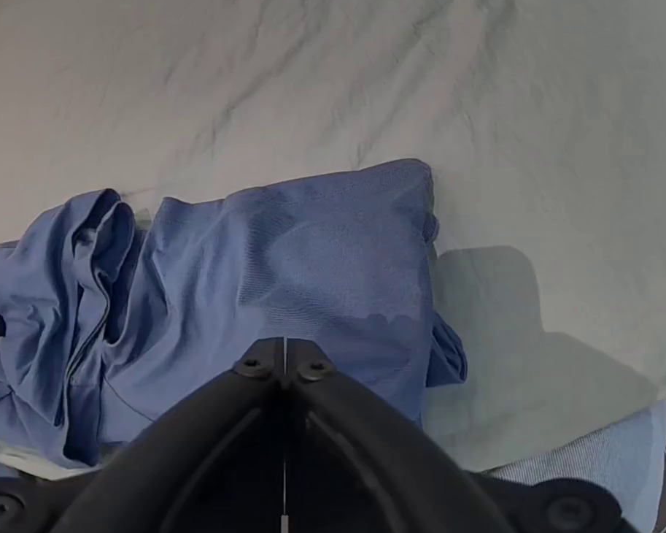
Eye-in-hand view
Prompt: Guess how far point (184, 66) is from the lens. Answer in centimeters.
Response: 33.0

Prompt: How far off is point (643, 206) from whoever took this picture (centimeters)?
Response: 19.7

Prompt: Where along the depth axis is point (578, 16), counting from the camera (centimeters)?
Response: 23.2

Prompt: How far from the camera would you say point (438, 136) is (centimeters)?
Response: 24.4

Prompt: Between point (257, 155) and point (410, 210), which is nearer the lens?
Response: point (410, 210)

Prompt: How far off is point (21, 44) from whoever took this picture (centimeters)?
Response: 48.6

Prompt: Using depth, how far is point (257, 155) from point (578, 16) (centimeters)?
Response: 26.1

